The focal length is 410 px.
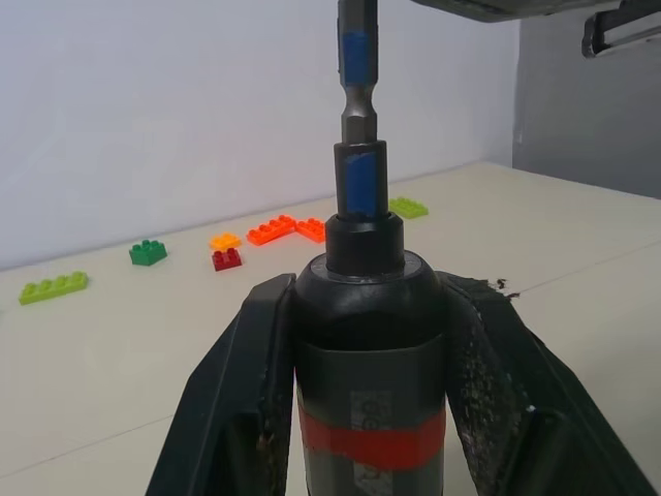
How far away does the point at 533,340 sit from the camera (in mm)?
66

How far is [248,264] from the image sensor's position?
18.83 inches

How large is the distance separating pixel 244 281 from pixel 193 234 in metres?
0.196

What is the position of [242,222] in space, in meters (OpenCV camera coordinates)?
(-0.132, -0.044, 0.622)

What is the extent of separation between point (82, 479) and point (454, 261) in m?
0.352

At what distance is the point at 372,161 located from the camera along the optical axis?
0.257 ft

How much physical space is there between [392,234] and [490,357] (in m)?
0.029

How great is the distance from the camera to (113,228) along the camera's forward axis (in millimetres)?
577

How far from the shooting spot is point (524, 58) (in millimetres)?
748

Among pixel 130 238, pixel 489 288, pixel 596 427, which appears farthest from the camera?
pixel 130 238

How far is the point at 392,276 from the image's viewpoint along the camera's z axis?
82mm

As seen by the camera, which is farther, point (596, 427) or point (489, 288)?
point (489, 288)

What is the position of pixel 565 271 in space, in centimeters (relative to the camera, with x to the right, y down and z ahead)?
(22.1, 1.8, 38.2)

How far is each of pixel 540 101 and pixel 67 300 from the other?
80.4 centimetres

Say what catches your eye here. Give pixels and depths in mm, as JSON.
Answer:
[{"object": "electric screwdriver", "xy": [371, 342], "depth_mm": 78}]

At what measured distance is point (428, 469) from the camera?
88 mm

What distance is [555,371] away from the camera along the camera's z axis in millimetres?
63
